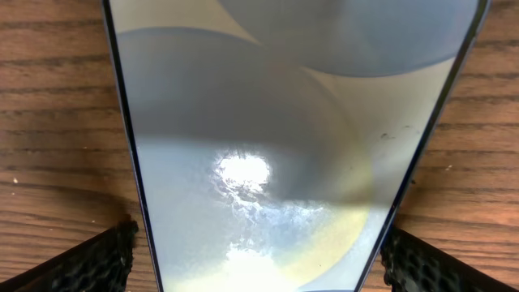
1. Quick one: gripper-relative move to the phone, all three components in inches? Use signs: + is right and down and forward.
(0.3, -2.2, -0.4)
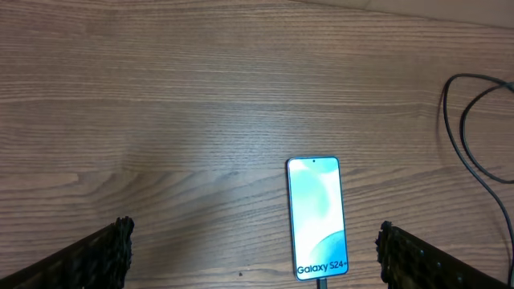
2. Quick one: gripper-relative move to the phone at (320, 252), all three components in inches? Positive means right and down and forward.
(3.2, 8.1, 6.9)
